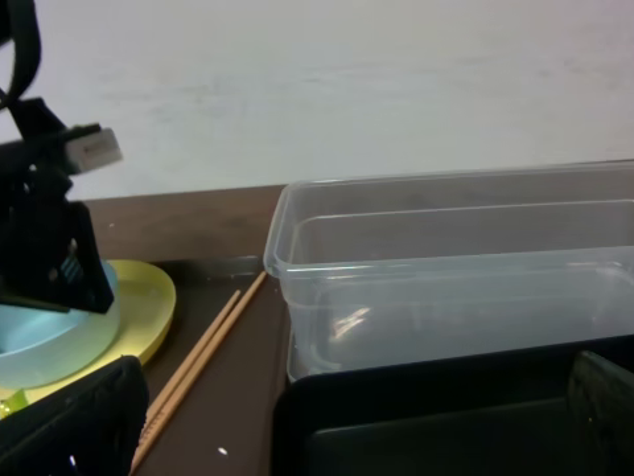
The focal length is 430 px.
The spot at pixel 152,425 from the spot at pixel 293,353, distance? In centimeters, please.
10

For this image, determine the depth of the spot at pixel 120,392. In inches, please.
4

